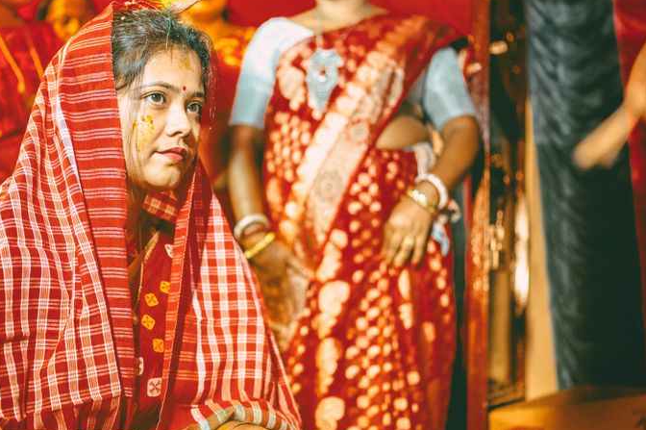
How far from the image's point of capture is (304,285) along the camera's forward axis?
7.05ft

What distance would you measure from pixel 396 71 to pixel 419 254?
1.50ft

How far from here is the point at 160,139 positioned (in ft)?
6.02

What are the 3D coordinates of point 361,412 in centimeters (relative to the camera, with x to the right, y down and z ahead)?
(9, 46, 209)

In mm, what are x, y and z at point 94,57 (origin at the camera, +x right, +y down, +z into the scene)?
(-480, -332, 1832)

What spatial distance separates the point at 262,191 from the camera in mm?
2196

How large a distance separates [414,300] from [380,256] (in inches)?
5.4

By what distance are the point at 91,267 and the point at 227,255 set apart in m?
0.36

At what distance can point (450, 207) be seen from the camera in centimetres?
221

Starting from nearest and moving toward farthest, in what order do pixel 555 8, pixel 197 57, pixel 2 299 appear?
1. pixel 2 299
2. pixel 197 57
3. pixel 555 8

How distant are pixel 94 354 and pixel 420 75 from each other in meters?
1.07

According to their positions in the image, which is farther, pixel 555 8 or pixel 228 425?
pixel 555 8

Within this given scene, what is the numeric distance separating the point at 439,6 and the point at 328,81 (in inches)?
14.1

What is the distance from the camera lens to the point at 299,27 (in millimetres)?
2240

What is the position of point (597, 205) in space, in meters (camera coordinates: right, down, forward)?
(0.68, -0.02, 2.25)

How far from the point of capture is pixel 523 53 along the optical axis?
2.34 m

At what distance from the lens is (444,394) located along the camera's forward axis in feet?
7.04

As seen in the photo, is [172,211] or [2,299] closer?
[2,299]

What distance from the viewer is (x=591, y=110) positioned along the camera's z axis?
2.26 meters

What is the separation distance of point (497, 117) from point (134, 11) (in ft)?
3.09

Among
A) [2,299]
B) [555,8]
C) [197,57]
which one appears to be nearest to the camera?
[2,299]

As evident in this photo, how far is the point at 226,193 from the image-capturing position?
2.19 meters

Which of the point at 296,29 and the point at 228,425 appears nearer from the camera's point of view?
the point at 228,425
